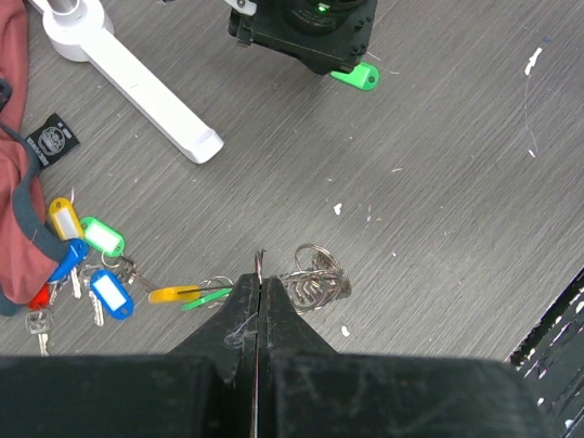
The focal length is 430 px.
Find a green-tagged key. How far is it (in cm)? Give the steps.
Position in the image: (100, 234)
Endpoints: (80, 223), (123, 251)
Size in pixels = sqrt((123 - 80)^2 + (251 - 223)^2) = 51 px
Physical size ≈ 4.8 cm
Distance = focal length * physical size / size in pixels = 430 * 4.8 / 51 = 40.5 cm
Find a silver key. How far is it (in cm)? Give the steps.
Position in the image: (39, 320)
Endpoints: (39, 310), (39, 348)
Size in pixels = 348 - 310 = 38 px
Physical size ≈ 3.3 cm
Distance = focal length * physical size / size in pixels = 430 * 3.3 / 38 = 37.3 cm
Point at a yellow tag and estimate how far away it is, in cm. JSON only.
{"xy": [63, 217], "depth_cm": 37.7}
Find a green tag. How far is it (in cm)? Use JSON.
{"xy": [364, 77], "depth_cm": 39.2}
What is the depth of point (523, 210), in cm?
37.4
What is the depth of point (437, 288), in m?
0.365
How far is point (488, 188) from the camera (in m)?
0.378
